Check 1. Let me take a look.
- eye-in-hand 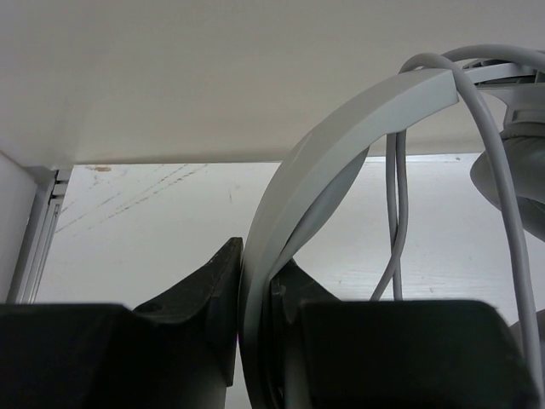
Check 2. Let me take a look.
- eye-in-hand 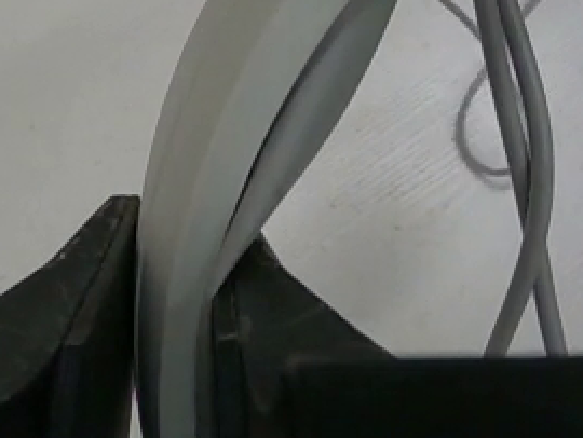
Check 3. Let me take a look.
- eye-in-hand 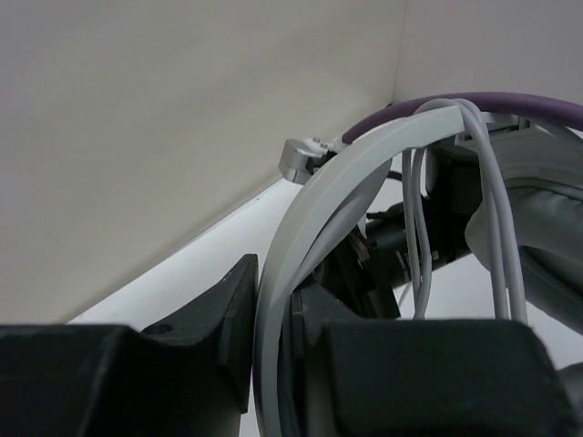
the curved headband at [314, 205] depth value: 0.10 m
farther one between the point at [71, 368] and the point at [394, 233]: the point at [394, 233]
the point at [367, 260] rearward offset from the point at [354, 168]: 0.13 m
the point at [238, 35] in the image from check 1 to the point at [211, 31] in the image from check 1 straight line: 0.03 m
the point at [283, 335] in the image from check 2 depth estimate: 0.09 m
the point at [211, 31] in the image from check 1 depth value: 0.35 m
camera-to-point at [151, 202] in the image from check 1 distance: 0.55 m
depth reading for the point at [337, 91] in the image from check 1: 0.43 m
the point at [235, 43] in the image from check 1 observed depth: 0.36 m
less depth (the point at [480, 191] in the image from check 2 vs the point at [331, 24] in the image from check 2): the point at [331, 24] in the image from check 2
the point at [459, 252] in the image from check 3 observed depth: 0.26 m
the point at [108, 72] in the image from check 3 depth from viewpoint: 0.46 m
